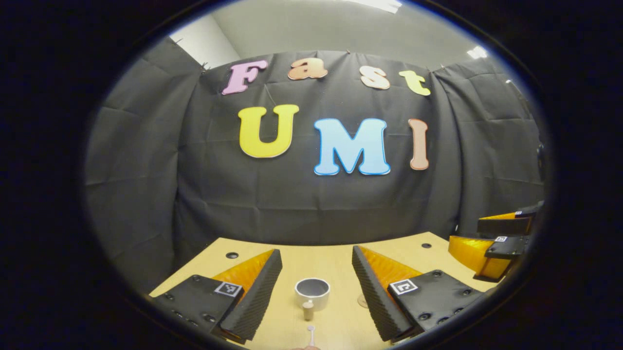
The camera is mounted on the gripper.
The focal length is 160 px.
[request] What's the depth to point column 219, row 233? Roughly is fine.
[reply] 689 millimetres
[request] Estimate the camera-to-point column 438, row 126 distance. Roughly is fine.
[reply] 578 millimetres
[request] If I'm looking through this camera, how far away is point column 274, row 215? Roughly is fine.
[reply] 683 millimetres
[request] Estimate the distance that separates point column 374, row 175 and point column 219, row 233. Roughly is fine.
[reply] 863 millimetres
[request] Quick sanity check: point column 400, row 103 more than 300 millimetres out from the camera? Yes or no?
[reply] yes
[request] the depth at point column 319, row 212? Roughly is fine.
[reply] 681 millimetres
